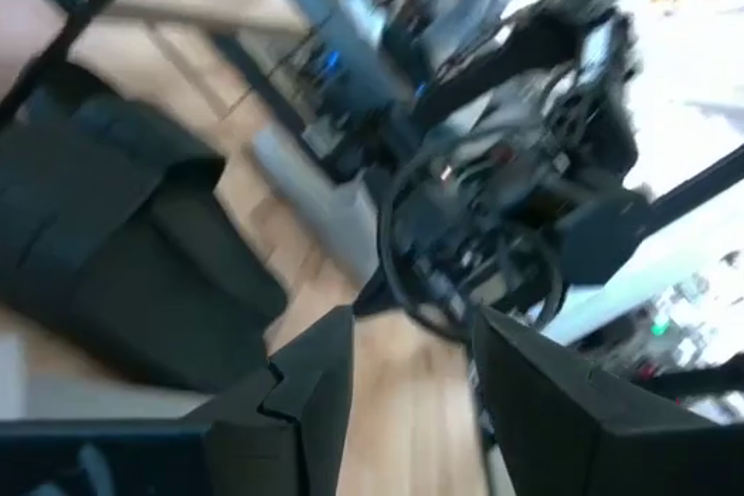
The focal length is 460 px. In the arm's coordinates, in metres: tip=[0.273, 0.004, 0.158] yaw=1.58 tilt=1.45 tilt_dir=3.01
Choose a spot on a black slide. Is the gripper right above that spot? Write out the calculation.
Black slide: pixel (81, 226)
Spot straight below the gripper: below the picture
Gap right in the picture ≈ -0.073 m
Gap up in the picture ≈ 0.108 m
Picture right, in the arm's axes = (cos(yaw), sin(yaw)) = (cos(1.58), sin(1.58)) = (-0.009, 1.000)
Picture up, in the arm's axes = (-sin(yaw), cos(yaw)) = (-1.000, -0.009)
Move = gap right × picture right + gap up × picture up = -0.073 × (-0.009, 1.000) + 0.108 × (-1.000, -0.009) = (-0.107, -0.074) m
Target = tip + move = (0.273, 0.004) + (-0.107, -0.074) = (0.166, -0.070) m
Distance to move = √((-0.107)² + (-0.074)²) = 0.130 m
Lined up (within 0.02 m)? 0.130 ≥ 0.02, so no
